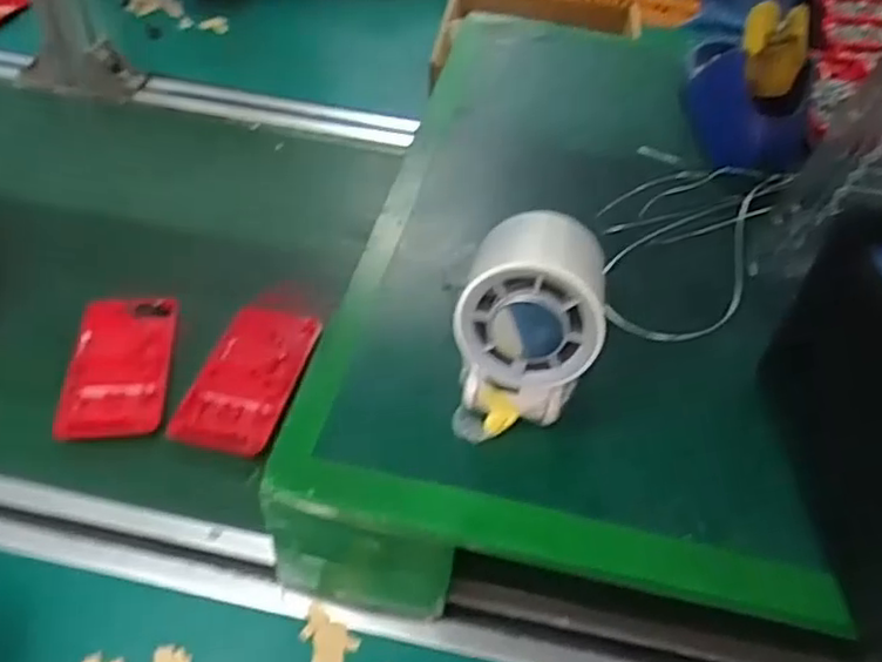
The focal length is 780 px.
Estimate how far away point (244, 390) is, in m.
0.525
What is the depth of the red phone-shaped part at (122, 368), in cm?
51.9
